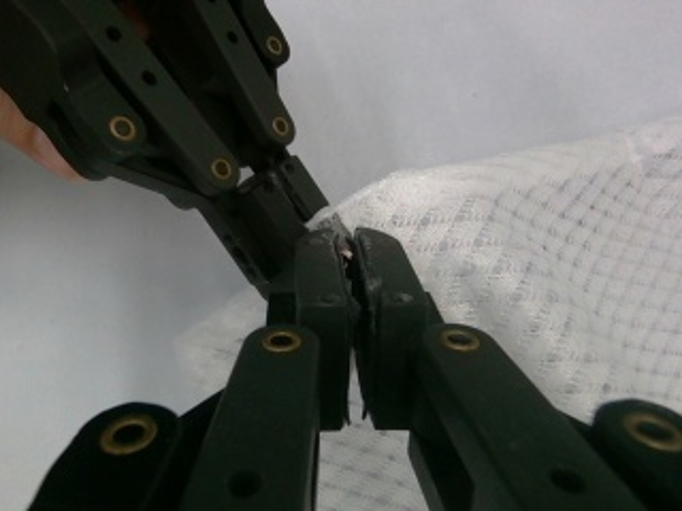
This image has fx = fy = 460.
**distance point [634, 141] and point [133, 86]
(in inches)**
6.7 inches

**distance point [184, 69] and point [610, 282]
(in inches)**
5.6 inches

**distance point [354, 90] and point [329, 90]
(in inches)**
0.5 inches

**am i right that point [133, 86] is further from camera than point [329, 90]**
no

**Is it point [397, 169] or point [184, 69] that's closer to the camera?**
point [184, 69]

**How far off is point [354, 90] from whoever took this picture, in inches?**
8.0 inches

